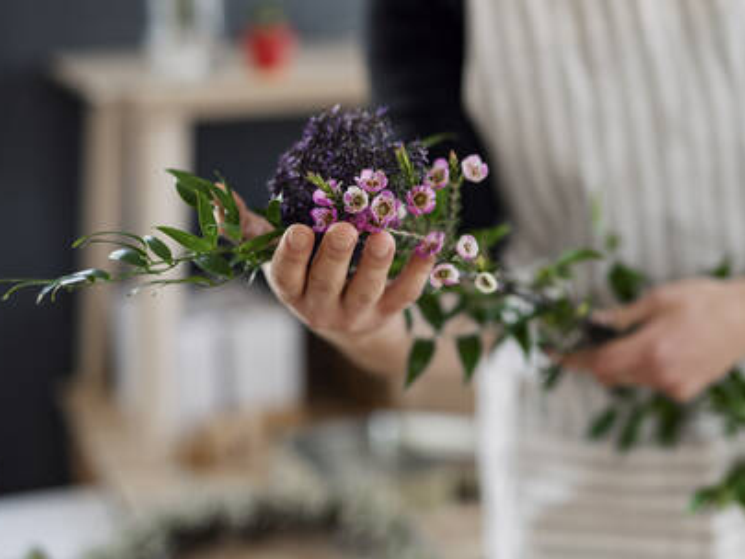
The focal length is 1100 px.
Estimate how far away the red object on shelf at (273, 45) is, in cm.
204.3
